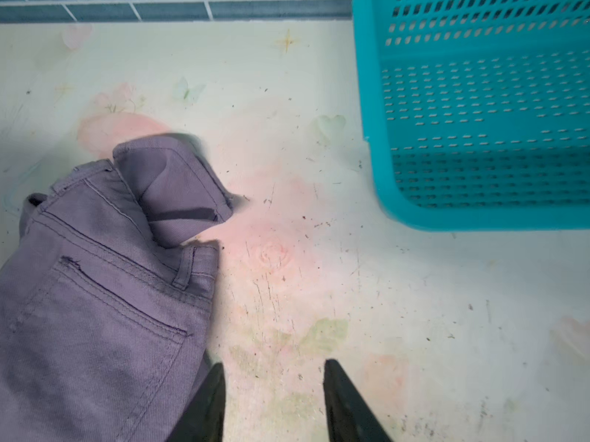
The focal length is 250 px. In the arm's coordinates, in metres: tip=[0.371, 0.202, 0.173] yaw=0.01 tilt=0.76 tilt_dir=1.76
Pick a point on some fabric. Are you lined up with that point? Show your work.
Fabric: pixel (83, 341)
Where the gripper would land, going straight down: (295, 330)
Error right in the picture ~ -0.187 m
Error up in the picture ~ -0.006 m
Picture right, in the arm's axes = (cos(yaw), sin(yaw)) = (cos(0.01), sin(0.01)) = (1.000, 0.010)
Picture up, in the arm's axes = (-sin(yaw), cos(yaw)) = (-0.010, 1.000)
Move = error right * picture right + error up * picture up = -0.187 * (1.000, 0.010) + (-0.006) * (-0.010, 1.000) = (-0.187, -0.008) m
Goal = tip + move = (0.371, 0.202) + (-0.187, -0.008) = (0.184, 0.194) m
Distance to move = sqrt((-0.187)**2 + (-0.008)**2) = 0.187 m
Lined up (within 0.02 m)? 0.187 >= 0.02, so no
